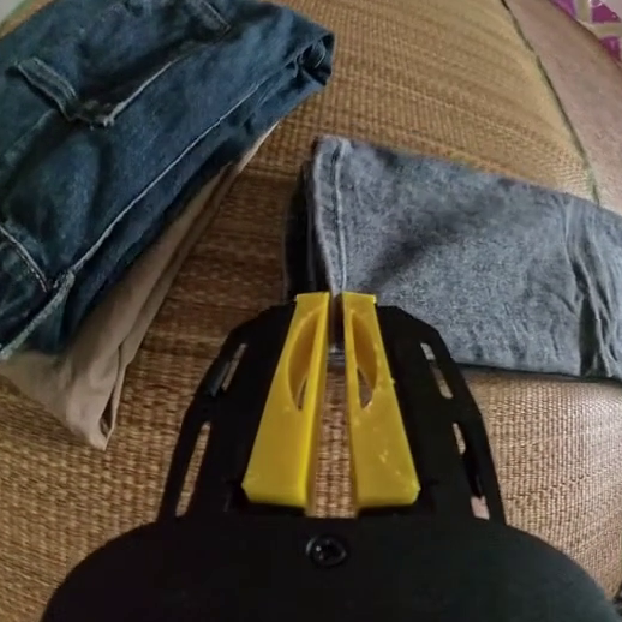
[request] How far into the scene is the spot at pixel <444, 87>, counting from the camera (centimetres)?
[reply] Roughly 46.3 cm.
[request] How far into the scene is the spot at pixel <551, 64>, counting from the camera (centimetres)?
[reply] Roughly 69.1 cm.
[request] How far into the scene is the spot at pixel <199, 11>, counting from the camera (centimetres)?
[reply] Roughly 27.0 cm.
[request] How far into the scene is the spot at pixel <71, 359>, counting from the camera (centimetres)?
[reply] Roughly 21.8 cm.
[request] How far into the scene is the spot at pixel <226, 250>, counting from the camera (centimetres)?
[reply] Roughly 31.1 cm.
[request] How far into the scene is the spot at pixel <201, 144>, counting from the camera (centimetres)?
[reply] Roughly 26.9 cm.
